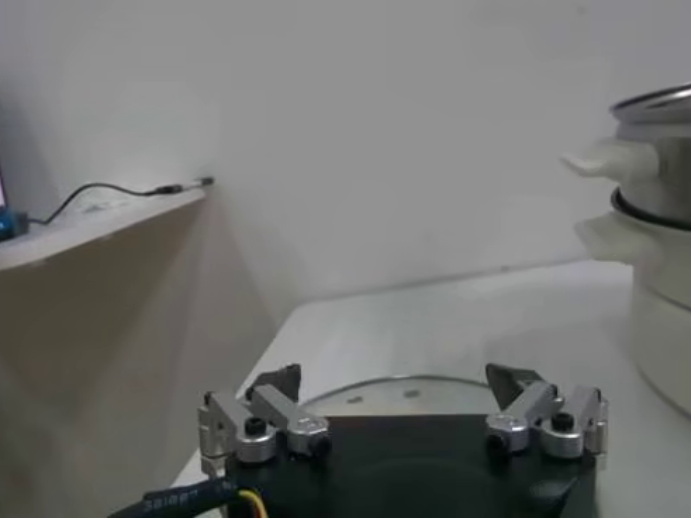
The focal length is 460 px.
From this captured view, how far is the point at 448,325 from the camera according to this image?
1.875 feet

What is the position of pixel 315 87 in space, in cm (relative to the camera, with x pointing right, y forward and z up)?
(-4.2, 66.7, 24.5)

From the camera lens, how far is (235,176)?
743 mm

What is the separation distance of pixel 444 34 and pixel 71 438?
1.092 meters

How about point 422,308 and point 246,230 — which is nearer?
point 422,308

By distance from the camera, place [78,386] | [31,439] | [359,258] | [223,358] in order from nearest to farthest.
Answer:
[359,258] < [223,358] < [78,386] < [31,439]

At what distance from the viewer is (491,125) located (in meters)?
0.631

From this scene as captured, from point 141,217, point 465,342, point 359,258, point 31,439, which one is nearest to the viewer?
point 465,342

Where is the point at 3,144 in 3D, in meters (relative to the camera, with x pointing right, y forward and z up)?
(-0.584, 0.815, 0.196)

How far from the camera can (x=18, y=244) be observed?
0.453 meters

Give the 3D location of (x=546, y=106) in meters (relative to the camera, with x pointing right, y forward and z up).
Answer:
(0.270, 0.605, 0.204)

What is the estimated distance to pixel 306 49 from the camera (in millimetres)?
652

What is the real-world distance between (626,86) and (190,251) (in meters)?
0.700

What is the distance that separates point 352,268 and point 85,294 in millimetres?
519

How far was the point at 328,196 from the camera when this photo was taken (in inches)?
28.34

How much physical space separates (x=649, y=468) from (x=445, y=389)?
177mm

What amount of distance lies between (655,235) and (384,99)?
442 mm

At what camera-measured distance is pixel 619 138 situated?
31.4cm

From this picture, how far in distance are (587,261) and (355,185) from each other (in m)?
0.360

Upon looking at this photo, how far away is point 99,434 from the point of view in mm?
1011

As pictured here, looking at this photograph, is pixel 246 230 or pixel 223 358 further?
pixel 223 358

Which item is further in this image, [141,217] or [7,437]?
[7,437]

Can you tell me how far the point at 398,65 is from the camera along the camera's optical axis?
630 millimetres
